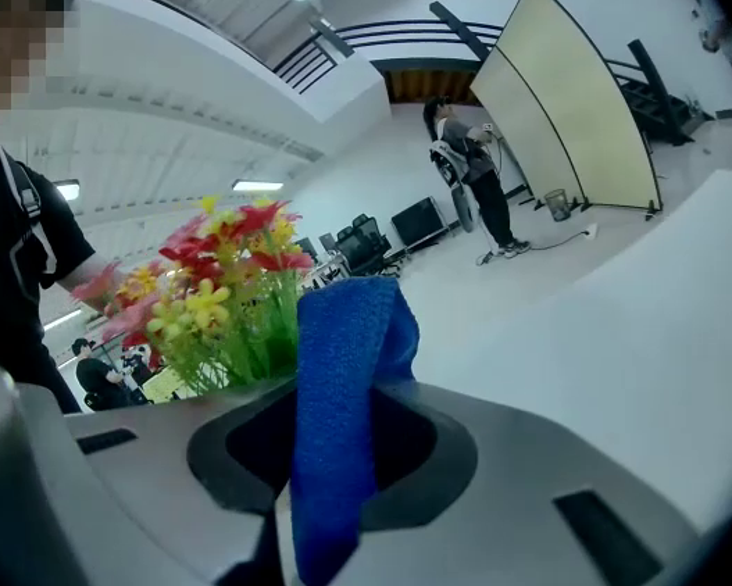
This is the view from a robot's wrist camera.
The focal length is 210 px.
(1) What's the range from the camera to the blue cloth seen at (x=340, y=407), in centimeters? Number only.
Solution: 7.5
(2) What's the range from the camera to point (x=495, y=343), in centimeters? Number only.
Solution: 107.1
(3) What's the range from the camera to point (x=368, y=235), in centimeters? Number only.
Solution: 338.8
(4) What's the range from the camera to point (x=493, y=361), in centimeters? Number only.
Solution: 97.0
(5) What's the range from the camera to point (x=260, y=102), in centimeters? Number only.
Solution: 140.8
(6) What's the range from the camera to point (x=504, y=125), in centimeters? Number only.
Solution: 192.6
